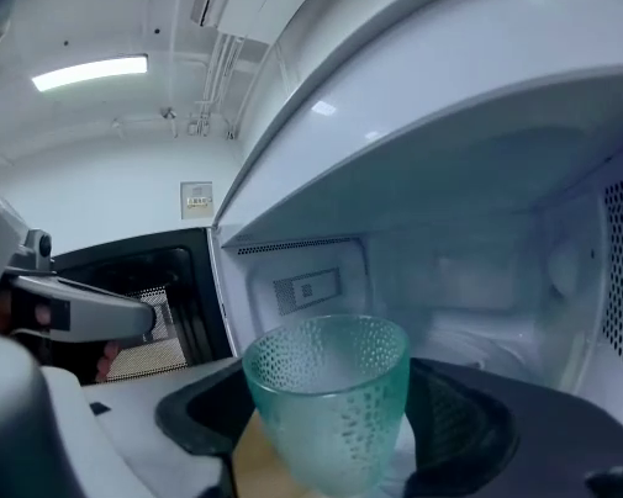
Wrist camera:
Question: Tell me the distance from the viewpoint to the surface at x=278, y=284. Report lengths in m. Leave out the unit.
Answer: 0.265

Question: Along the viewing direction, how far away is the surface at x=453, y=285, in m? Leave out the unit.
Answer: 0.230

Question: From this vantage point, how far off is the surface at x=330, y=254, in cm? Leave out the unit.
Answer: 32.5

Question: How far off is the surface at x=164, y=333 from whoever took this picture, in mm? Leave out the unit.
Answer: 188

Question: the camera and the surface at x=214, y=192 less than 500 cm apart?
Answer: Yes.

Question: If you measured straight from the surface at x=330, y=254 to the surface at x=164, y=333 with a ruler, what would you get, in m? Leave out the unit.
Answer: 0.272

